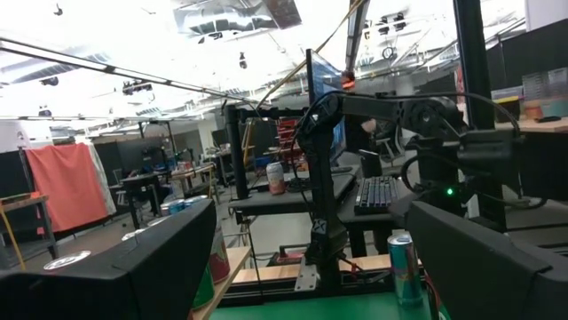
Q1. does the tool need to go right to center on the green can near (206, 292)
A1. Nope

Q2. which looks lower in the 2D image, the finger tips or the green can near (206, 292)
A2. The green can near (206, 292)

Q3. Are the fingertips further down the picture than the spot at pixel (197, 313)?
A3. Nope

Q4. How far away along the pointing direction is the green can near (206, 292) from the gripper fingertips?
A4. 10 in

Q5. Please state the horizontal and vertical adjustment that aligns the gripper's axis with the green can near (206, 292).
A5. Left: 5 in; down: 11 in

